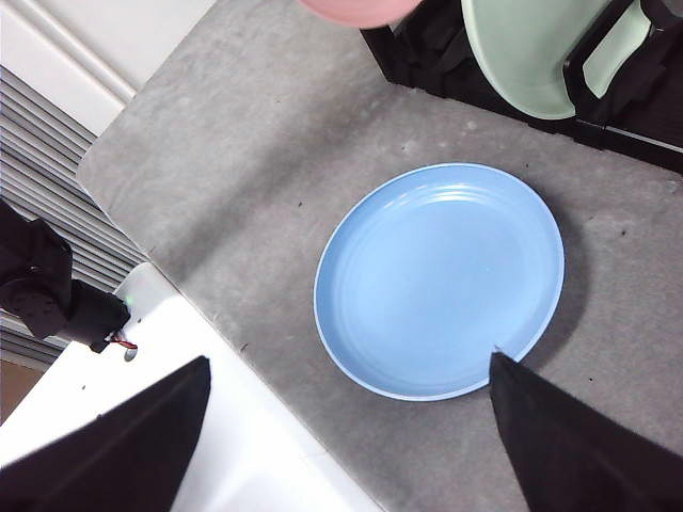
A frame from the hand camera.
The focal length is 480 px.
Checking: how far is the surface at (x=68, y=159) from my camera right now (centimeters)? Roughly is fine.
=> 140cm
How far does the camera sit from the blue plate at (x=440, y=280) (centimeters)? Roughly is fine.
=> 38cm
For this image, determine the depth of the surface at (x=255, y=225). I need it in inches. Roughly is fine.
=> 21in
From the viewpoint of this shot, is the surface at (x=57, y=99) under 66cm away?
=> nope
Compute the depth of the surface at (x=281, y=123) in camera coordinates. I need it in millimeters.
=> 588mm
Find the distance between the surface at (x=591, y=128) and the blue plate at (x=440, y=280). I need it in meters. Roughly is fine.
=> 0.16m
